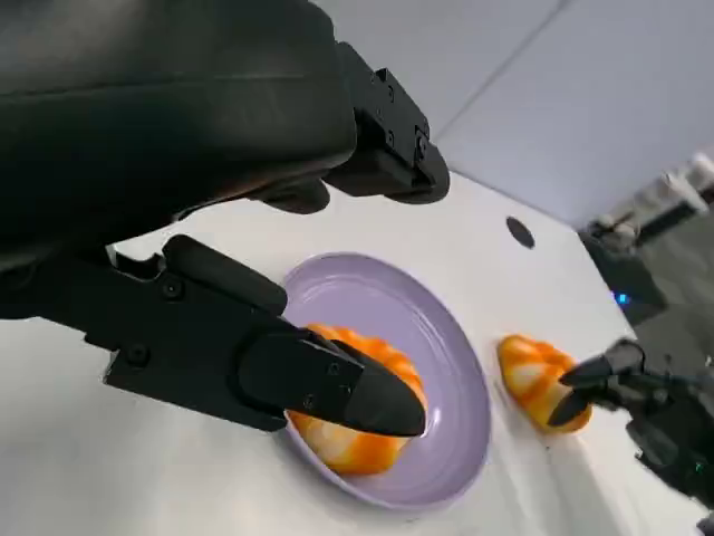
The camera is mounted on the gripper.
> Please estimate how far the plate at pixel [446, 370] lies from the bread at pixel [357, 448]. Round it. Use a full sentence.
The real-world distance between the plate at pixel [446, 370] and the bread at pixel [357, 448] is approximately 0.14 m.
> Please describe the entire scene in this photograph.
A black robotic hand or gripper extends over a white table, above a purple plate holding an orange and cream item that resembles bread. To the right, a second black robotic hand or gripper is at a similar item resting directly on the table. A pale grey surface rises behind the table, and blurred equipment with a small blue light is visible at the right.
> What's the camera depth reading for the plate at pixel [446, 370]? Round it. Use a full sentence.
The plate at pixel [446, 370] is at a depth of 0.38 m.
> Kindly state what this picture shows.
The picture shows two black robotic grippers at a white table with two bread-like items, one of which is on a purple plate.
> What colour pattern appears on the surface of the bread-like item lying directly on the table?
It has orange patches alternating with paler cream areas.
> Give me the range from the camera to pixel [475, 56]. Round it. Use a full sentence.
The distance between the lens and pixel [475, 56] is 0.49 m.
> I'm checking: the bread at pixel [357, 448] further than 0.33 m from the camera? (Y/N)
N.
